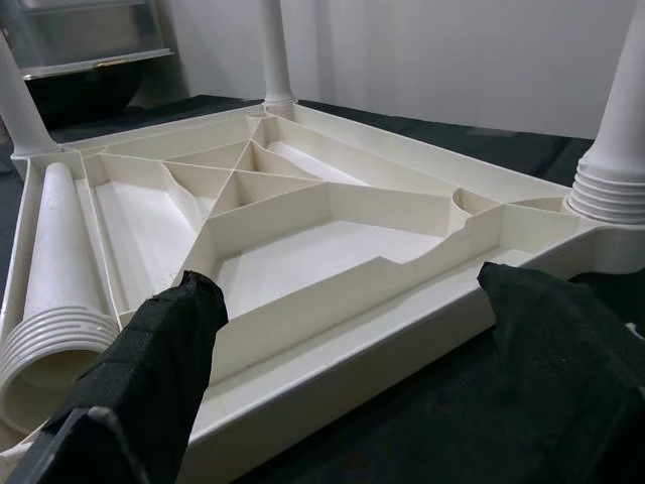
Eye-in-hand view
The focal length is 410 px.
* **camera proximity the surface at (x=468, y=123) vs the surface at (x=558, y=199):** the surface at (x=558, y=199)
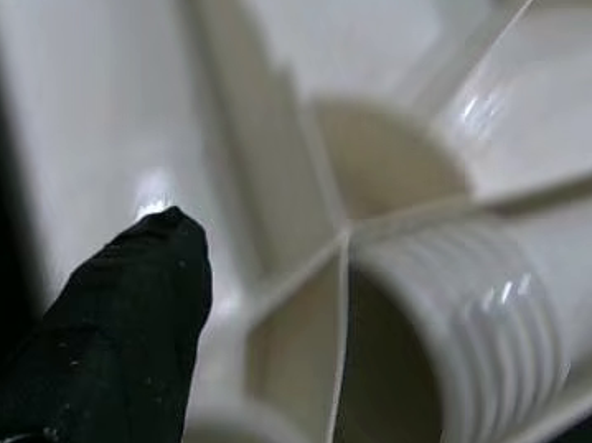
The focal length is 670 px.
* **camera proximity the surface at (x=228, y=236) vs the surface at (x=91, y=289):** the surface at (x=91, y=289)
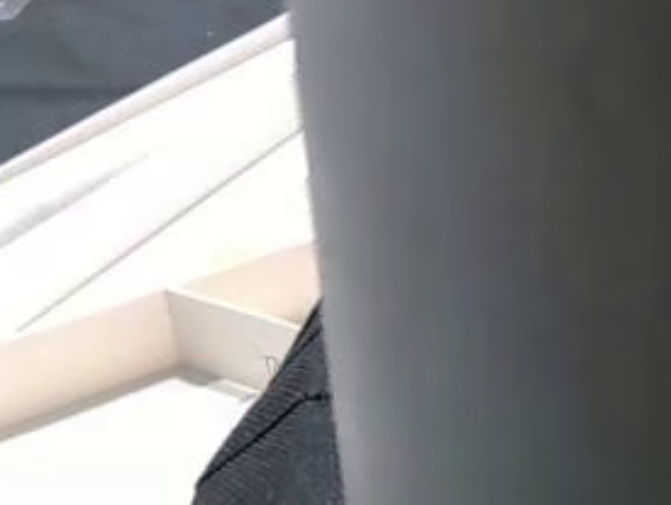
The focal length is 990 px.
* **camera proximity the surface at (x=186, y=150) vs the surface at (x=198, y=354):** the surface at (x=198, y=354)
